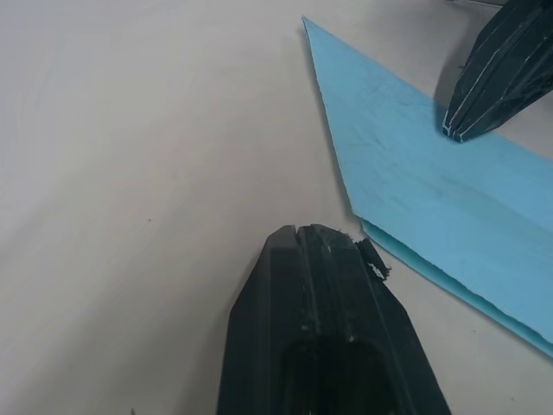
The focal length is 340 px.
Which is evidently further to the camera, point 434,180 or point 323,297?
point 434,180

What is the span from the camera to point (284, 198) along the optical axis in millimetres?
105

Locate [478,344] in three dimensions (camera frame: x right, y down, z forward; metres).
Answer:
(0.051, 0.035, 0.085)

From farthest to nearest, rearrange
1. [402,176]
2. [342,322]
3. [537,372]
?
[402,176] > [537,372] > [342,322]

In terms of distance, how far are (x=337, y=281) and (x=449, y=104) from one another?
3.67 inches

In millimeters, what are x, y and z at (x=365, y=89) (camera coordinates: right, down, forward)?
(35, -46, 133)

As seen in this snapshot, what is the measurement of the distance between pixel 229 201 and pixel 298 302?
0.050 meters

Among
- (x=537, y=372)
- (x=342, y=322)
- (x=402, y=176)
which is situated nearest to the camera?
(x=342, y=322)

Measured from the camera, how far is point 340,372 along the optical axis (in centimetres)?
5.8

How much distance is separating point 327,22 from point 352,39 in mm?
15

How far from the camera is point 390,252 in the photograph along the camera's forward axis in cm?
9.4

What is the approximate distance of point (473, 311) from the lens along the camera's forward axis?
90 millimetres

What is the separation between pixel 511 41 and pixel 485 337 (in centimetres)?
9.4

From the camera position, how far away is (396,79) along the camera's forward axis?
0.454 feet

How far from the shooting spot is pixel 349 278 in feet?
0.216

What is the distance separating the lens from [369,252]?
0.081 metres

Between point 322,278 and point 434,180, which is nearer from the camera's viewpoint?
point 322,278

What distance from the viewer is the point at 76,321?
0.268 feet

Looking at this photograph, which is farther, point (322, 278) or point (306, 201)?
point (306, 201)

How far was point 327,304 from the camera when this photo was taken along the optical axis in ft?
0.199

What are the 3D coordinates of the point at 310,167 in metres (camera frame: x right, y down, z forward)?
(0.011, -0.013, 0.112)

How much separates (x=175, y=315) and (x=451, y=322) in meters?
0.071

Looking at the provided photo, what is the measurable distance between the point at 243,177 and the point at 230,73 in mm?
50
